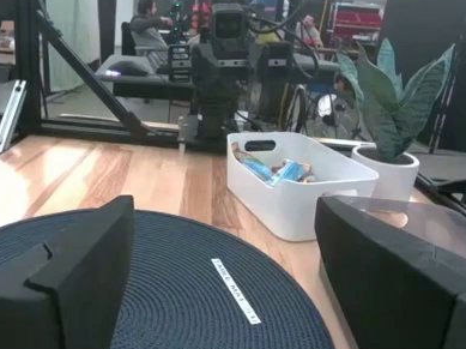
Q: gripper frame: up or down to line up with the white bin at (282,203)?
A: down
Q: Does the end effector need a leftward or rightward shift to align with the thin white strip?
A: right
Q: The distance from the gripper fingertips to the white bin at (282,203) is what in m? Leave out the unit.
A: 0.386
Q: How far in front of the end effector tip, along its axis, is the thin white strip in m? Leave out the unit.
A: 0.223
